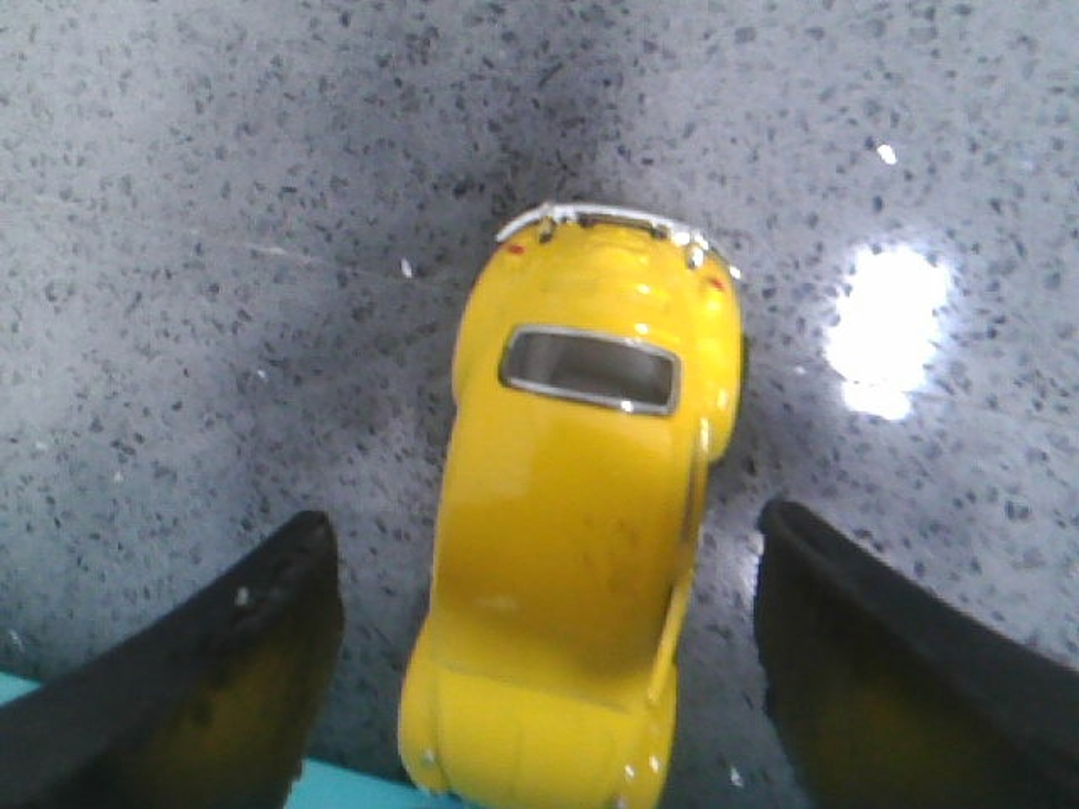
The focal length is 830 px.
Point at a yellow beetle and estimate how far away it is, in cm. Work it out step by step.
Position in the image: (597, 361)
Edge pixels: (444, 490), (699, 530)
Size in the image = sqrt((699 - 444)**2 + (530 - 490)**2) = 258 px
Real size ~ 3.6 cm
Depth = focal length * real size / size in the image = 830 * 3.6 / 258 = 11.6 cm
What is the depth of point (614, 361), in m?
0.115
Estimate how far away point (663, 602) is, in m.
0.114
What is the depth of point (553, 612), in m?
0.115
